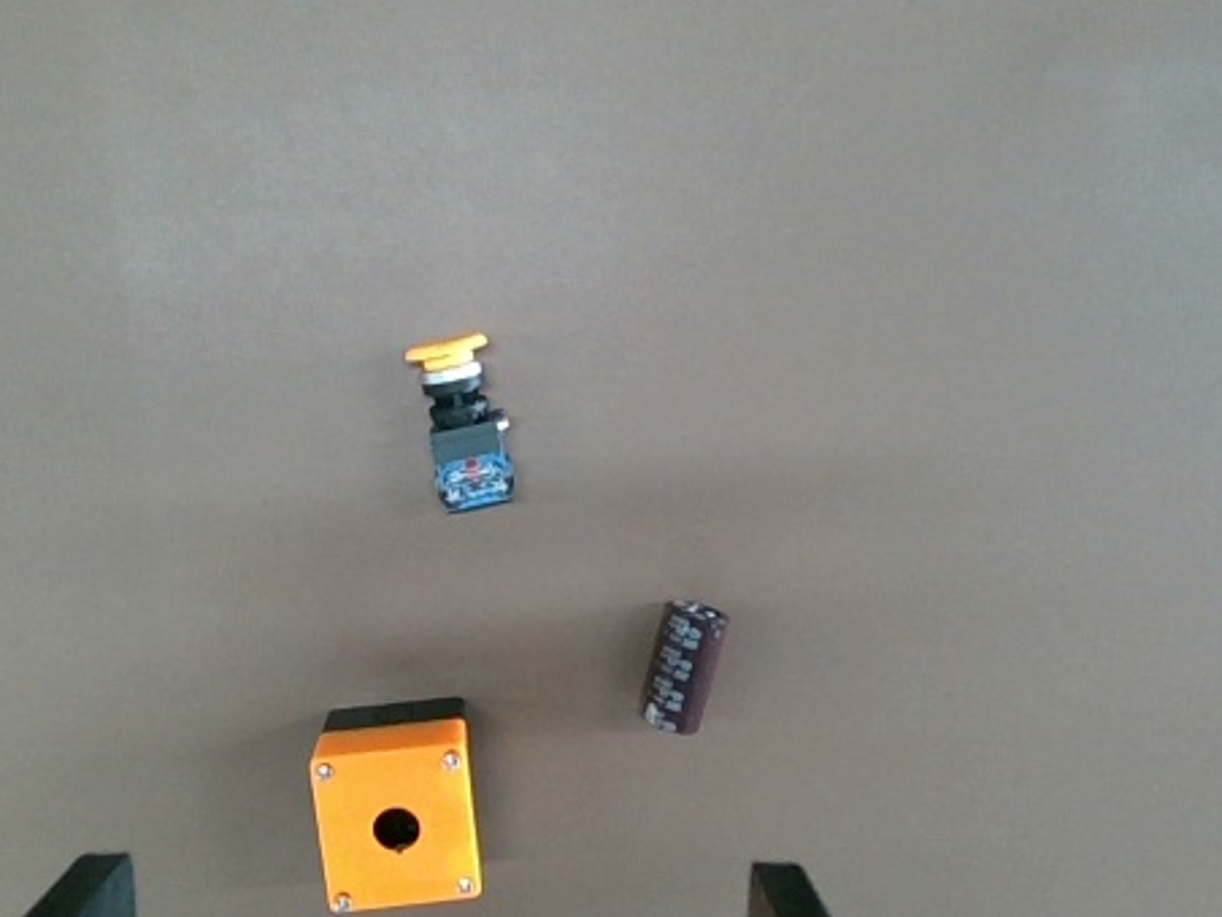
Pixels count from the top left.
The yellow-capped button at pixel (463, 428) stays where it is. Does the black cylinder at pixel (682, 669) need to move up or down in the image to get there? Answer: up
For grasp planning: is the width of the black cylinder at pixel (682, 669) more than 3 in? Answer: no
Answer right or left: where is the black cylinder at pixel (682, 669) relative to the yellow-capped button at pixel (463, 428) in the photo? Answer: right
